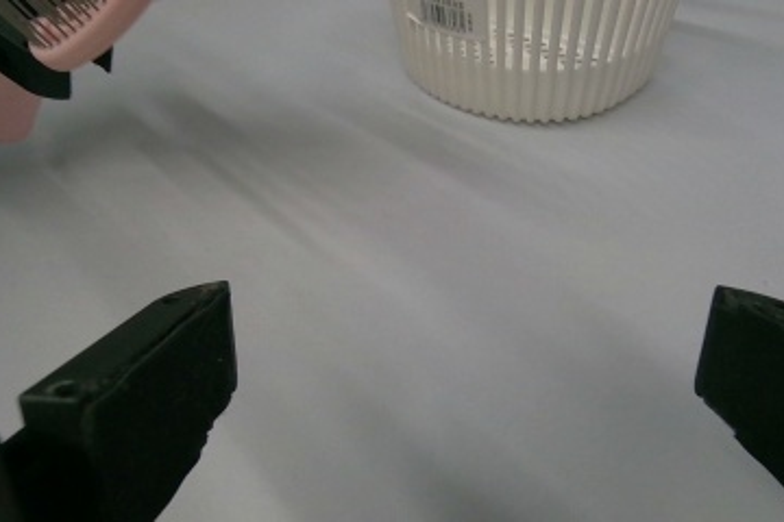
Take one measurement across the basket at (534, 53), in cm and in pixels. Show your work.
Real size ~ 13.1 cm
Opposite edges: (403, 61), (656, 61)
Size in pixels = 656 - 403 = 253 px
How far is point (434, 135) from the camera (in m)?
0.247
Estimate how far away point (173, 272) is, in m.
0.208
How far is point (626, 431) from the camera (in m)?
0.143
